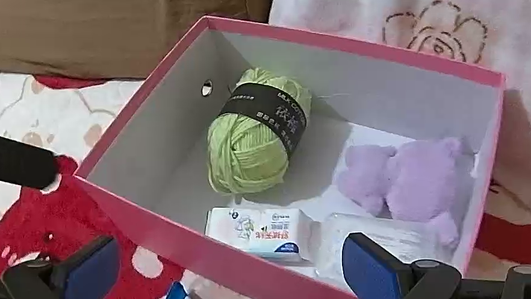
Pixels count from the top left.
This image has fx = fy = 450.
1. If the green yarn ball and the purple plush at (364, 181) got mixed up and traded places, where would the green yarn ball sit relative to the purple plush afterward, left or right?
right
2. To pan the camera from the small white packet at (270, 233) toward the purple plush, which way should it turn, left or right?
right
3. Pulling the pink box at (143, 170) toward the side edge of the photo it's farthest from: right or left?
right
